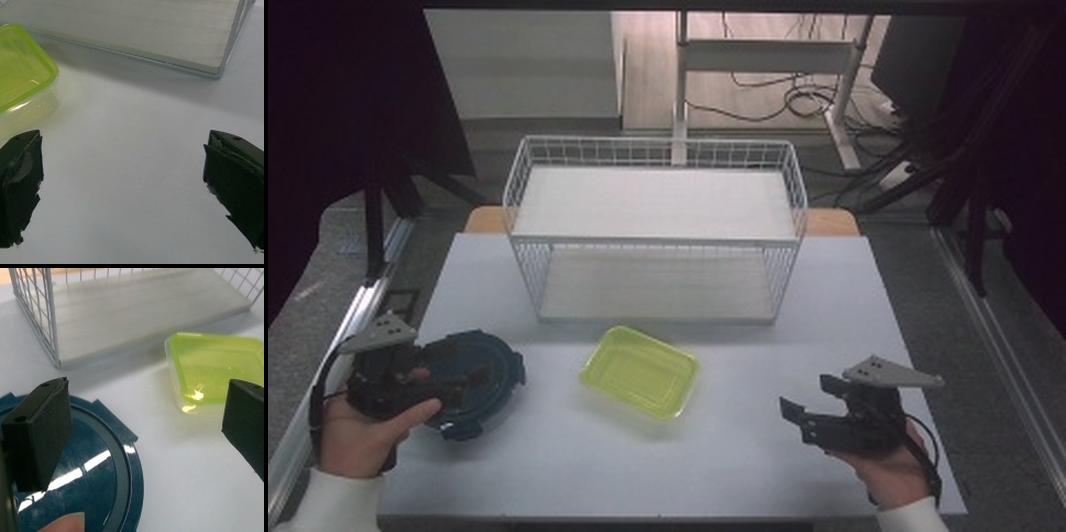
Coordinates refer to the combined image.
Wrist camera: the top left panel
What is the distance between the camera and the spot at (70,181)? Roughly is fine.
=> 0.22 meters
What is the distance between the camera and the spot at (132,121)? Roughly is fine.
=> 0.25 meters
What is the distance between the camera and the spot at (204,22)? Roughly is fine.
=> 0.32 meters
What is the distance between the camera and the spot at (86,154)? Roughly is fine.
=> 0.23 meters
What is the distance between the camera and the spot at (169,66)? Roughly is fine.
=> 0.29 meters
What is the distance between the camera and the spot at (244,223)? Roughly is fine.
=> 0.08 meters
